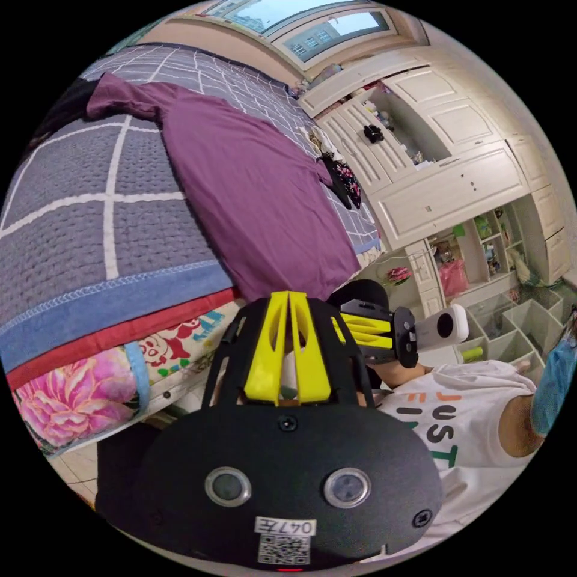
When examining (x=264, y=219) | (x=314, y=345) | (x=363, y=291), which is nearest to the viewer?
(x=314, y=345)

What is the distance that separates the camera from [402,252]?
1.257 metres

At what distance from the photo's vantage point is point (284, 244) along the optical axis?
29.5 centimetres

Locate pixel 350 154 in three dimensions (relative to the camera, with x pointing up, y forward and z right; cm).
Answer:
(121.9, 114.9, 51.4)

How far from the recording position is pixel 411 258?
1.222 m

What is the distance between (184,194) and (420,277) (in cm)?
165.5

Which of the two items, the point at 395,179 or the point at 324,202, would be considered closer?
the point at 324,202

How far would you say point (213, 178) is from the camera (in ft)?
0.690

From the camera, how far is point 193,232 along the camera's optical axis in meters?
0.175

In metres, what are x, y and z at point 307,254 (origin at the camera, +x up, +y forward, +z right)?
(0.078, 0.342, 0.032)

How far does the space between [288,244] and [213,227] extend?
14.8 centimetres

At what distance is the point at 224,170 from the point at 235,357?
305 mm

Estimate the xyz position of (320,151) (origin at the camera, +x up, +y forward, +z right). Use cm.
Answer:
(87.2, 81.9, 17.7)

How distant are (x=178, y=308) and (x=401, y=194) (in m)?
1.574

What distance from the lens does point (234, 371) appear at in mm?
67

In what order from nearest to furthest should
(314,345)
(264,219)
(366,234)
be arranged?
1. (314,345)
2. (264,219)
3. (366,234)

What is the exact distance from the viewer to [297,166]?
0.505m

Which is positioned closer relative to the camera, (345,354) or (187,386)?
(345,354)

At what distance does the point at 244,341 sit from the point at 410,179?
5.296 ft

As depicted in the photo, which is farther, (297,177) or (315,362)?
(297,177)

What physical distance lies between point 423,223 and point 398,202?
26.6 centimetres

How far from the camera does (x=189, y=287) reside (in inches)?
6.07

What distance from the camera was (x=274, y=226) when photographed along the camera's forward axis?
0.290m
